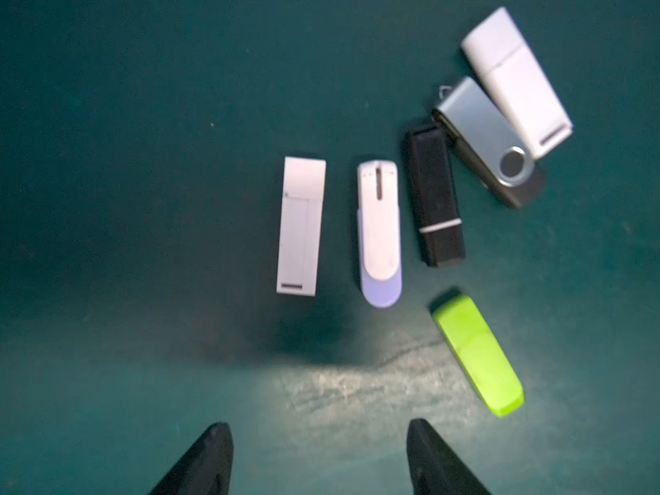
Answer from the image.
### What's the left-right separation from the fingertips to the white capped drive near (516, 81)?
81 mm right

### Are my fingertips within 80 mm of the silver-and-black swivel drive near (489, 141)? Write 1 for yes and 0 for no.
0

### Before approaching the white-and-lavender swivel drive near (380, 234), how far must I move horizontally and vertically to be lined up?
26 mm right; 41 mm up

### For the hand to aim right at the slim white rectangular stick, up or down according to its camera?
up

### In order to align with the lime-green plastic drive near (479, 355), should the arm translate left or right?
right

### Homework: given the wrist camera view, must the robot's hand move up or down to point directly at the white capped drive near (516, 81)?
up

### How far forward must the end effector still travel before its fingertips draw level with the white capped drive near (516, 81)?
72 mm

